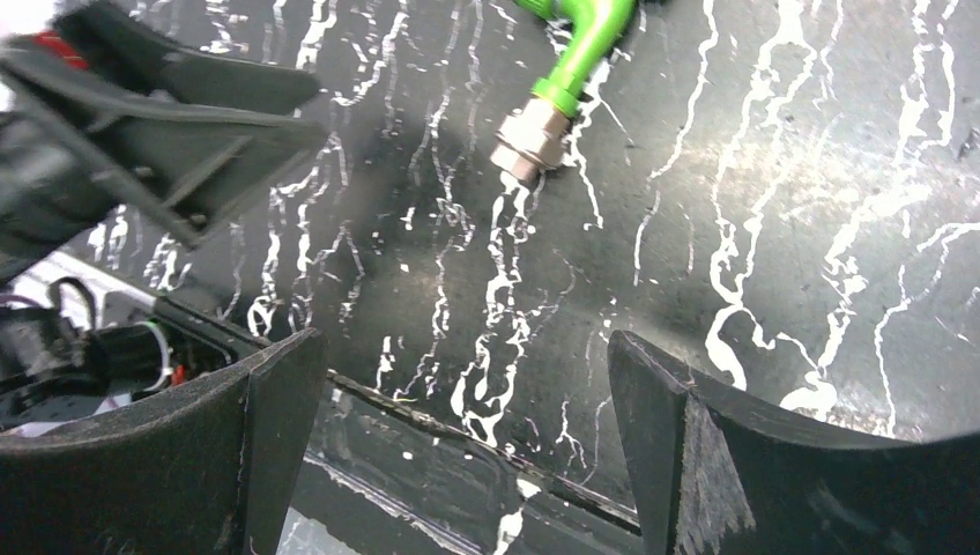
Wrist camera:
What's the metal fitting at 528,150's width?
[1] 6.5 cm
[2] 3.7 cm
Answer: 2
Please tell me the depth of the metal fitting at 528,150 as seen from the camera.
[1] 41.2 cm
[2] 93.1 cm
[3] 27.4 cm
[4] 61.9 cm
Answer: 3
